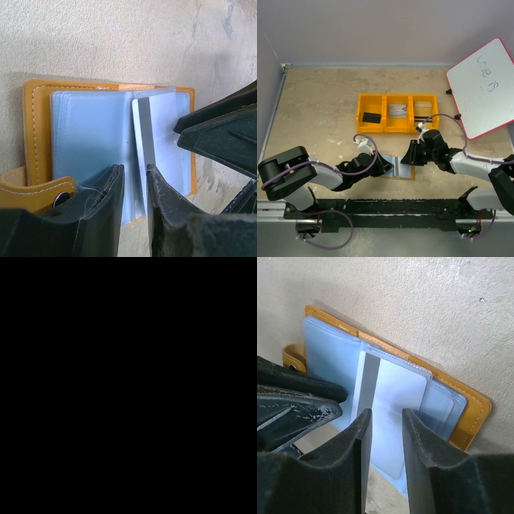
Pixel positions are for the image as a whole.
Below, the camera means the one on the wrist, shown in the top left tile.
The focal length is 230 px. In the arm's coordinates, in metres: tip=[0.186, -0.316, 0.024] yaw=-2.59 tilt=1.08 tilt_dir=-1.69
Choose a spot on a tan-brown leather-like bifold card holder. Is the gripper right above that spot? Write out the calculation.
Tan-brown leather-like bifold card holder: at (36, 128)
Where the gripper would land: (127, 168)
Gap right in the picture ≈ -0.060 m
Gap up in the picture ≈ 0.029 m
Picture right, in the arm's axes = (cos(yaw), sin(yaw)) = (cos(-2.59), sin(-2.59)) = (-0.852, -0.524)
Picture up, in the arm's axes = (-sin(yaw), cos(yaw)) = (0.524, -0.852)
Move = gap right · picture right + gap up · picture up = -0.060 · (-0.852, -0.524) + 0.029 · (0.524, -0.852) = (0.066, 0.007) m
Target = tip + move = (0.186, -0.316) + (0.066, 0.007) = (0.252, -0.309) m
Length of the move = √(0.066² + 0.007²) = 0.066 m
Lined up (within 0.02 m)? 0.066 ≥ 0.02, so no
